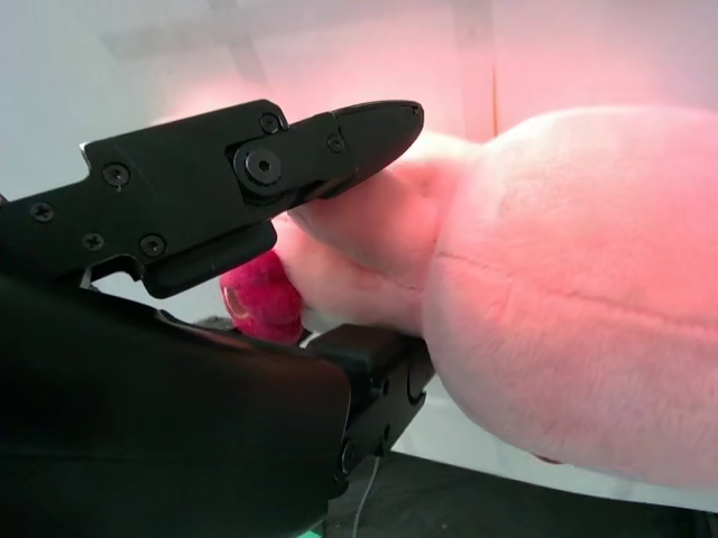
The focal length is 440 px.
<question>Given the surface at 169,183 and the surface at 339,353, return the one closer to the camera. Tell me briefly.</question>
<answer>It's the surface at 169,183.</answer>
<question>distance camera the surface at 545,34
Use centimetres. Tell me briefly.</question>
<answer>The surface at 545,34 sits about 13.2 cm away.</answer>
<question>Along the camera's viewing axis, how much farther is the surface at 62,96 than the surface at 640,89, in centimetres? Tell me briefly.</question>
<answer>8.6 cm, approximately.</answer>
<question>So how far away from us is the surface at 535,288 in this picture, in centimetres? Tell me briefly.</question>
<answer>It's roughly 9.7 cm from the lens.</answer>
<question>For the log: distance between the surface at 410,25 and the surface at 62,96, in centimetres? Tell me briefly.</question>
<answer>~18.4 cm</answer>
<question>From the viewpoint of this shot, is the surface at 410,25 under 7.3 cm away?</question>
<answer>No</answer>
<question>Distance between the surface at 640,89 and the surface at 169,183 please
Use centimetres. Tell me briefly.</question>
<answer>Estimated: 13.8 cm.</answer>
